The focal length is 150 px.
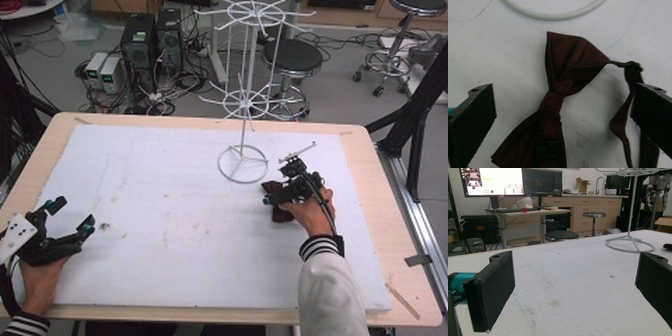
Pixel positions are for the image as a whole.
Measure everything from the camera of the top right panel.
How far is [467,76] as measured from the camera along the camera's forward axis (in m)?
0.134

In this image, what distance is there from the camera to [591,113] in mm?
133

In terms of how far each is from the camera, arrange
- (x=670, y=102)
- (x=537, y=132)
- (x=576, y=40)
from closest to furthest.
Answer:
(x=670, y=102), (x=537, y=132), (x=576, y=40)

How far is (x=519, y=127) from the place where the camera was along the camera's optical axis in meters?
0.116

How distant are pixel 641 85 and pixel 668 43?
0.088m

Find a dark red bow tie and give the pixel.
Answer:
(563, 80)

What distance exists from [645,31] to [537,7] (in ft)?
0.351

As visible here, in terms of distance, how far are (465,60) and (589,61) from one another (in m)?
0.114

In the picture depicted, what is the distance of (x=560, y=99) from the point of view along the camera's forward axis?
0.387 ft

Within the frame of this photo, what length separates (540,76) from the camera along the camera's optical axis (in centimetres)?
13.7

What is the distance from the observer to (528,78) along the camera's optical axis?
0.136 meters

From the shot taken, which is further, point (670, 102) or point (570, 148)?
point (570, 148)

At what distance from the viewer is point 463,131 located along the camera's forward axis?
0.060 metres

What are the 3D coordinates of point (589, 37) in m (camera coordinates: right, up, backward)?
(0.027, 0.044, -0.147)

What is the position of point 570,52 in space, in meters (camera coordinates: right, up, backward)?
(0.009, 0.027, -0.129)

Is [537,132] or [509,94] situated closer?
[537,132]

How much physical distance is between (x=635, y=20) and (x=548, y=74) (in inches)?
3.95
